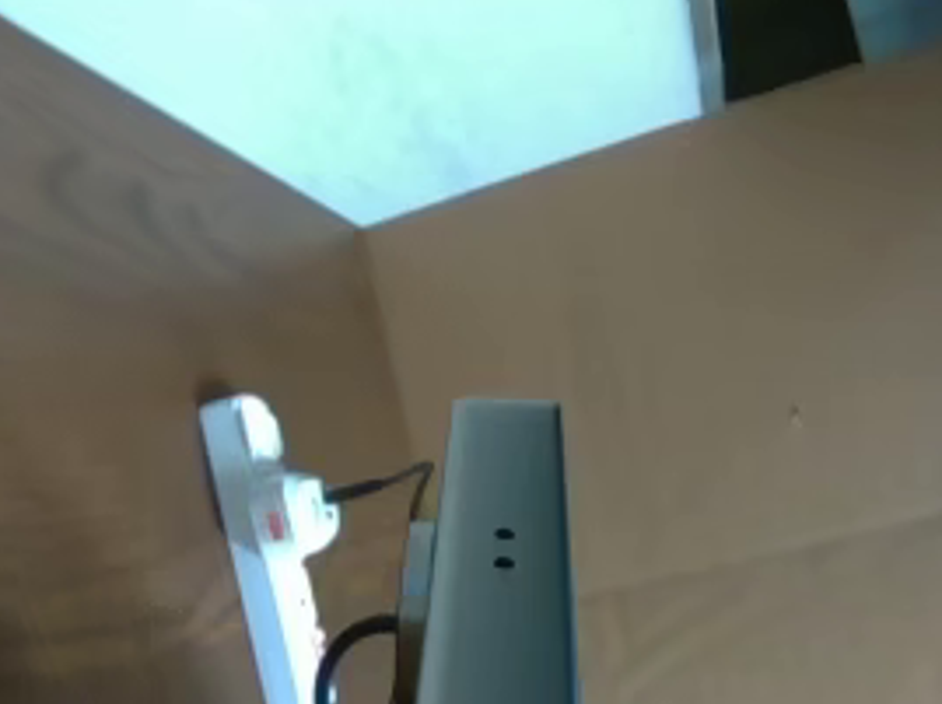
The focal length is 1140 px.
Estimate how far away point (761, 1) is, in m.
1.031
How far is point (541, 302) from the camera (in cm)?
108.4
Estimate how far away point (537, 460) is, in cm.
11.6
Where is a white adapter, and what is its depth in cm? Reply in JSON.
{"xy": [281, 520], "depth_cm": 68.5}
